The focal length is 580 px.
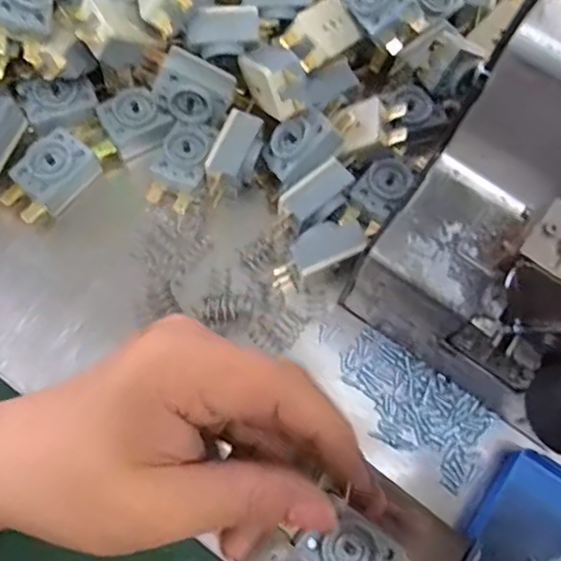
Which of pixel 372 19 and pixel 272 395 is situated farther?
pixel 372 19

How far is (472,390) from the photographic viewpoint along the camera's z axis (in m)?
0.279

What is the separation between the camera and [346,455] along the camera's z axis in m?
0.182

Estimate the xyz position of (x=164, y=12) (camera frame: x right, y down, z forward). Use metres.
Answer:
(-0.053, -0.122, 0.265)

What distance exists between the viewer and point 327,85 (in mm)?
307

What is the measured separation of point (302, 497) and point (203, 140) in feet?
0.615

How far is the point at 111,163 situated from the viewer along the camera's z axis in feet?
1.049

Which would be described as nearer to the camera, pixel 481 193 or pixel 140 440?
pixel 140 440

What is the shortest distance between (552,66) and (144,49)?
187mm

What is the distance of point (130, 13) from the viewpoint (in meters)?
0.277

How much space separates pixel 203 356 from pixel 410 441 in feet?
0.432

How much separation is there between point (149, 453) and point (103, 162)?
0.188 m

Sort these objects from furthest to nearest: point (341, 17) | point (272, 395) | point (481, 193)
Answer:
point (341, 17)
point (481, 193)
point (272, 395)

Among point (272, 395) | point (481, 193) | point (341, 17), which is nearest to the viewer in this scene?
point (272, 395)

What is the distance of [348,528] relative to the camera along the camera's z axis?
0.743 ft

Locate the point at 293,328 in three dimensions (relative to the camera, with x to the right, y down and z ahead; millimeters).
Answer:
(6, 24, 285)

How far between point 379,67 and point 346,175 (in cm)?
8.3

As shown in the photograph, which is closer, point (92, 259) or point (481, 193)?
point (481, 193)

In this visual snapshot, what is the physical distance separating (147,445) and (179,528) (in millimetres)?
30

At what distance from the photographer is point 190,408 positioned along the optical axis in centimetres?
18.1

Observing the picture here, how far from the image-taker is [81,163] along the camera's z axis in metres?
0.292

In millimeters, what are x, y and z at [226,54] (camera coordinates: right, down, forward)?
(-28, -115, 295)

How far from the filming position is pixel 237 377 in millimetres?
180
